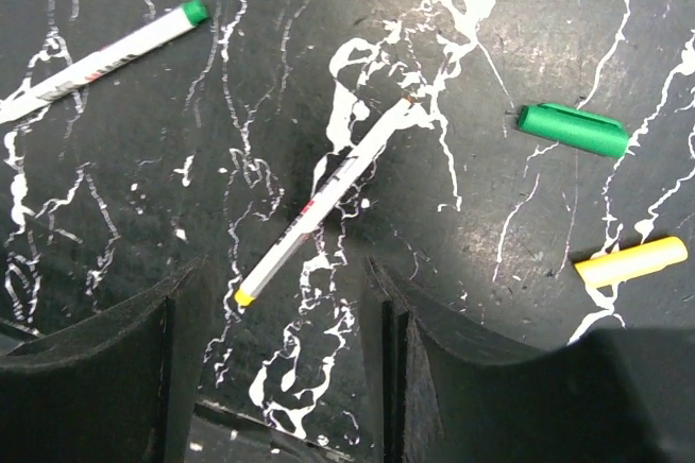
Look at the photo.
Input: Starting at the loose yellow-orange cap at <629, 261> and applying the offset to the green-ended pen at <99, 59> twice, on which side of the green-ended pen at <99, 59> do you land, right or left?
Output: left
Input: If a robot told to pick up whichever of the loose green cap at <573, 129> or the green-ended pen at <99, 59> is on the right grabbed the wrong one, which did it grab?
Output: the green-ended pen
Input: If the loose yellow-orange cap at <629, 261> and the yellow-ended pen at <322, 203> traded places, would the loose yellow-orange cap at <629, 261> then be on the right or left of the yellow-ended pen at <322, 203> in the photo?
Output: left
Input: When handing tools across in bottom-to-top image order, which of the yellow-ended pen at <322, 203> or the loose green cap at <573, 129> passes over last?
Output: the loose green cap
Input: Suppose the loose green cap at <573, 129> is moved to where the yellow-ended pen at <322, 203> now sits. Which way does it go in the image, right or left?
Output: left
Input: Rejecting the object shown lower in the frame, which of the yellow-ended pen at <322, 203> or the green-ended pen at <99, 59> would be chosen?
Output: the green-ended pen
